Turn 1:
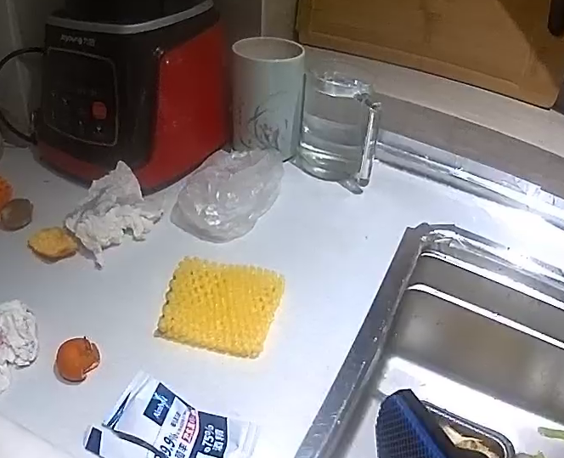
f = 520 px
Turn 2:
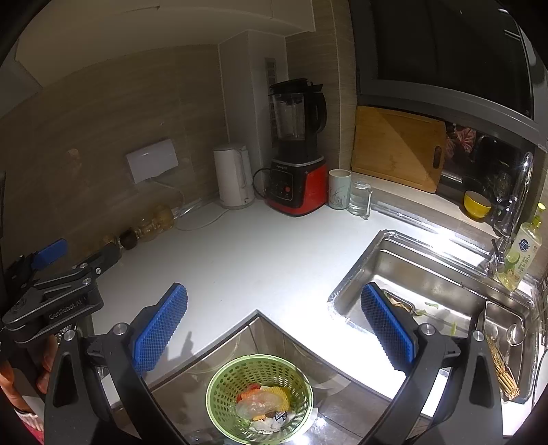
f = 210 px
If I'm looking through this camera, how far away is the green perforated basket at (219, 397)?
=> Around 43 centimetres.
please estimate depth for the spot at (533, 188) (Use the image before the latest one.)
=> Around 60 centimetres.
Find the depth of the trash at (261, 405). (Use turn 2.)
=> Around 47 centimetres.
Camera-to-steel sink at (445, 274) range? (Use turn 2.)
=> Around 52 centimetres.
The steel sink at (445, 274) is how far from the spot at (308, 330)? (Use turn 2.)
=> Around 52 centimetres.
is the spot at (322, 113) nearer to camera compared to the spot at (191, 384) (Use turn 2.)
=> No.
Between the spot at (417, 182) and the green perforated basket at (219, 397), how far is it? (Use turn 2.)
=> Around 102 centimetres.
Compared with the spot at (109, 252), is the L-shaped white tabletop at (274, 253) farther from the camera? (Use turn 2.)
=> Yes.
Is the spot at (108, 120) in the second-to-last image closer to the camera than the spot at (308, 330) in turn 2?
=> No.
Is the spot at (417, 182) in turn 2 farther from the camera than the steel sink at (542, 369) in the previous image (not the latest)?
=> Yes.
